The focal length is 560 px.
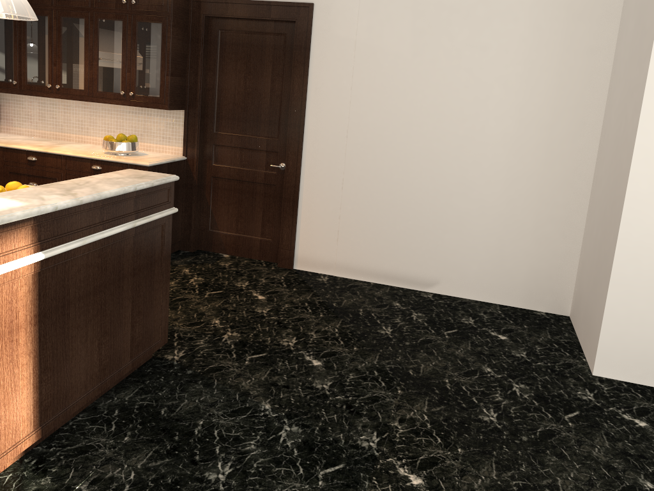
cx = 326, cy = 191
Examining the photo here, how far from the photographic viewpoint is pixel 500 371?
3.52 metres

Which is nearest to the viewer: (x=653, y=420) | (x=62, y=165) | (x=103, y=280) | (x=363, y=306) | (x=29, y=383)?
(x=29, y=383)

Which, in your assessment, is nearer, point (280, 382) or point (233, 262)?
point (280, 382)

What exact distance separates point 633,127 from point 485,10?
1550mm

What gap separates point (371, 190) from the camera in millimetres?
4848

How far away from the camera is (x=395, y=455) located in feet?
8.57

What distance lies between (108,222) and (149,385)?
980mm

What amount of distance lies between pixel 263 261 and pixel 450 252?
5.67ft

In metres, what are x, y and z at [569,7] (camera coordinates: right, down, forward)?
(1.82, -1.39, 4.23)

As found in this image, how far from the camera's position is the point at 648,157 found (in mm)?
3308

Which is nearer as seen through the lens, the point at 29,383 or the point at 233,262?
the point at 29,383

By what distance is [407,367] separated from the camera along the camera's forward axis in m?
3.47

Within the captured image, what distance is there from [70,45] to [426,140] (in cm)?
329

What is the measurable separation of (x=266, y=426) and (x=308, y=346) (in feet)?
3.03

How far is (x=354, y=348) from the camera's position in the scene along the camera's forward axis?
367 cm

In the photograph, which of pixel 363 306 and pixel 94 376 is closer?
pixel 94 376

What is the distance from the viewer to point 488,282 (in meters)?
4.70

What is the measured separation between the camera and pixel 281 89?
5.02 m

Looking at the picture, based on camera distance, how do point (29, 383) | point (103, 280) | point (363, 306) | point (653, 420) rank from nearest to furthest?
point (29, 383)
point (103, 280)
point (653, 420)
point (363, 306)

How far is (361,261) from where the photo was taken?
4973 millimetres

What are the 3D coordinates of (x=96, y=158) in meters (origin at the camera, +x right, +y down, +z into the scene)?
(-1.96, -0.29, 4.81)

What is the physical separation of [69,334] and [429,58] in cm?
332

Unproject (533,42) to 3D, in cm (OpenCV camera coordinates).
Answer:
(159, -115, 433)
